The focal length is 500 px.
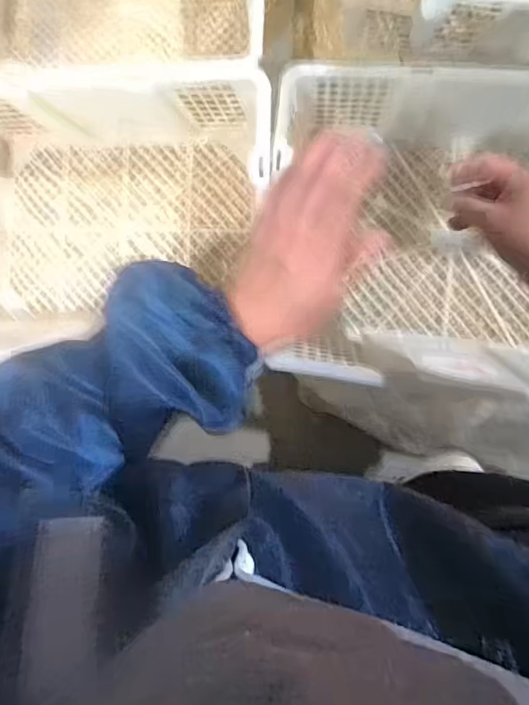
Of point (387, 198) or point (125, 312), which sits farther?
point (387, 198)

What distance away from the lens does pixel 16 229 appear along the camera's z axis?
0.73m

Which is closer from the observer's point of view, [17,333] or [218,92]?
[218,92]

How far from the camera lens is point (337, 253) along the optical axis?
34.9cm

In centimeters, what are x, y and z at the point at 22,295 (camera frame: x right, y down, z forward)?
(-36.3, -9.2, 74.5)

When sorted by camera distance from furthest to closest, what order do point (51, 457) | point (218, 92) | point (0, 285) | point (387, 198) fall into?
point (0, 285), point (387, 198), point (218, 92), point (51, 457)

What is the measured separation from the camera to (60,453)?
1.109ft

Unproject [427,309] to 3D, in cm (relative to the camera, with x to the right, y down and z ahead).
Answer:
(21.5, -6.6, 68.0)

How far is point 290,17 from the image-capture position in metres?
0.64

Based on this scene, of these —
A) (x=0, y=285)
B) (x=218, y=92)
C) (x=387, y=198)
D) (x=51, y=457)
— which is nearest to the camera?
(x=51, y=457)

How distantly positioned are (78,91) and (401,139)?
433 millimetres

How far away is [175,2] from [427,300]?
0.57m

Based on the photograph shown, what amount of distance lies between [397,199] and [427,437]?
310 millimetres

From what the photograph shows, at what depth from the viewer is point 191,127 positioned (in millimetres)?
645

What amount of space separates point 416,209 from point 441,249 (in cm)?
6.2

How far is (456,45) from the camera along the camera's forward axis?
463mm

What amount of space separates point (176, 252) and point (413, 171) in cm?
35.0

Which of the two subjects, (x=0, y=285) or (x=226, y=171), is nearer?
(x=226, y=171)

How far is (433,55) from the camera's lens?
49.8 cm

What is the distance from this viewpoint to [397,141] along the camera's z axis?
63.6 centimetres

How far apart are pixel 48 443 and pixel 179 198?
0.45 metres

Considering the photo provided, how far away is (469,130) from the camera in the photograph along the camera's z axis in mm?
626

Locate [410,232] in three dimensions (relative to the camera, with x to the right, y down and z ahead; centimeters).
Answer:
(19.6, -16.7, 66.3)
